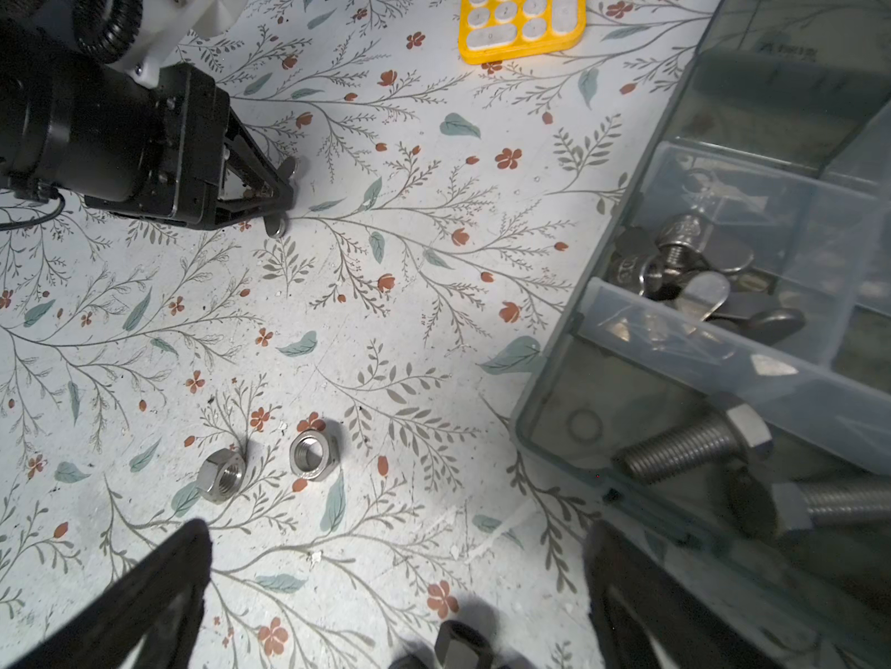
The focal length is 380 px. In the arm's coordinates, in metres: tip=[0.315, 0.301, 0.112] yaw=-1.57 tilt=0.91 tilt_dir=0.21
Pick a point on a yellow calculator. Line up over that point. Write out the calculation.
Yellow calculator: pixel (522, 28)
Spot straight below the gripper: (447, 521)
Error right in the picture ≈ 0.075 m
Error up in the picture ≈ 0.292 m
Picture right, in the arm's axes = (cos(yaw), sin(yaw)) = (cos(-1.57), sin(-1.57)) = (0.001, -1.000)
Picture up, in the arm's axes = (-sin(yaw), cos(yaw)) = (1.000, 0.001)
Move = error right × picture right + error up × picture up = 0.075 × (0.001, -1.000) + 0.292 × (1.000, 0.001) = (0.292, -0.075) m
New position = tip + move = (0.315, 0.301) + (0.292, -0.075) = (0.607, 0.226) m
Distance to move = √(0.292² + (-0.075)²) = 0.301 m
Lined up already (within 0.02 m)? 0.301 ≥ 0.02, so no
